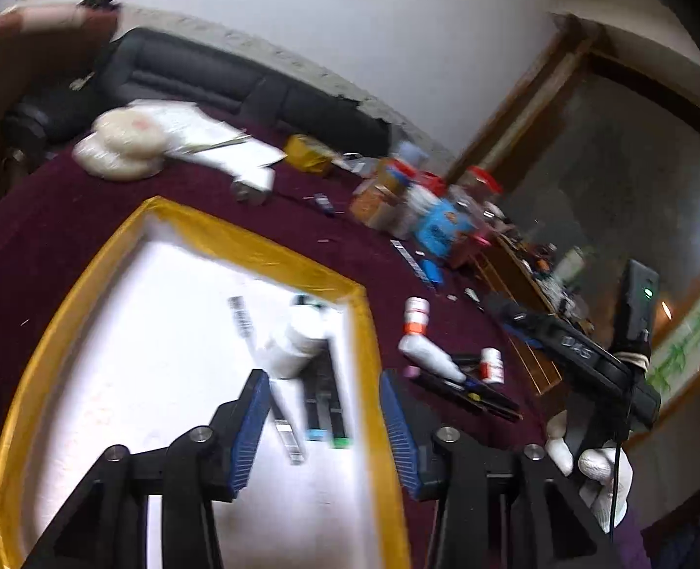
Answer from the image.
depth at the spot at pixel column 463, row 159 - 166.7 centimeters
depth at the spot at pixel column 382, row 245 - 53.6 centimeters
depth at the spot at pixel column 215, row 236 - 25.2 centimeters
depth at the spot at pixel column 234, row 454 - 6.7 centimeters
